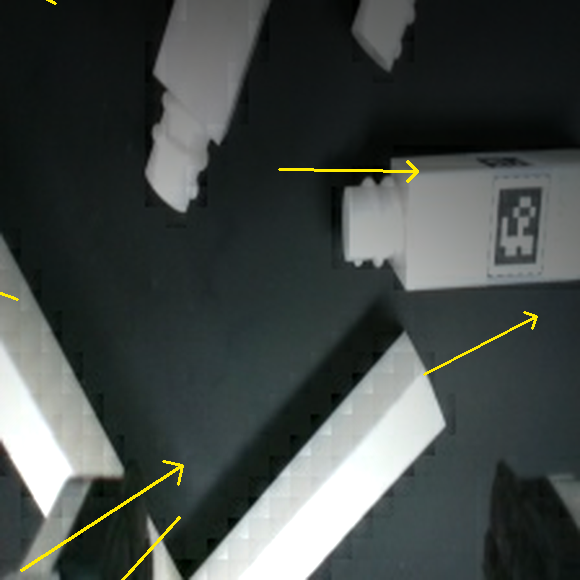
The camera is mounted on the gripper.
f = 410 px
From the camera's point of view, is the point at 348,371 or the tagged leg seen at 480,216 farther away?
Seen from the camera, of the tagged leg seen at 480,216 and the point at 348,371 the further one is the point at 348,371.
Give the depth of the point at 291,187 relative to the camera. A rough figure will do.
The distance between the lens and the point at 291,187 is 21cm.
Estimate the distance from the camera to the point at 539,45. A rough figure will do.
The distance between the camera and the point at 539,45 comes out to 20cm.
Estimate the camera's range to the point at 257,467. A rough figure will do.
The distance between the lens and the point at 257,467 is 23cm.
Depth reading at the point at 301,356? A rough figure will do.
The distance from the camera to the point at 301,356 is 22cm.
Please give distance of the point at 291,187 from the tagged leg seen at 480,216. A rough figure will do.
The distance separating the point at 291,187 and the tagged leg seen at 480,216 is roughly 9cm.
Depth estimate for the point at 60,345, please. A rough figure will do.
The point at 60,345 sits 21cm from the camera.
